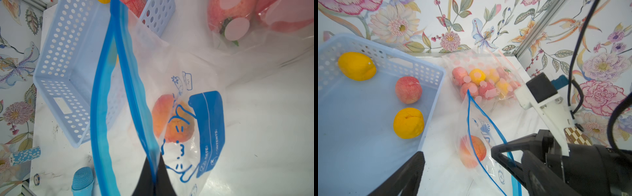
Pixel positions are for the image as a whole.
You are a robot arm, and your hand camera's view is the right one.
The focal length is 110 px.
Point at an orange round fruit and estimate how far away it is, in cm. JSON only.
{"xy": [408, 122], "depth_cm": 23.7}
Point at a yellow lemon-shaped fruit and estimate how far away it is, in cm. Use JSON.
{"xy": [357, 65], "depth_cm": 25.4}
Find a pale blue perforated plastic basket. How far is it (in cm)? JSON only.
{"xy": [419, 71], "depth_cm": 32.0}
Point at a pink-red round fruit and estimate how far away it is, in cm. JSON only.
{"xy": [408, 90], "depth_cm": 27.5}
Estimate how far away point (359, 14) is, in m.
0.294
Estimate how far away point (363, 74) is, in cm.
27.1
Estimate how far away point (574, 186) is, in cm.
10.6
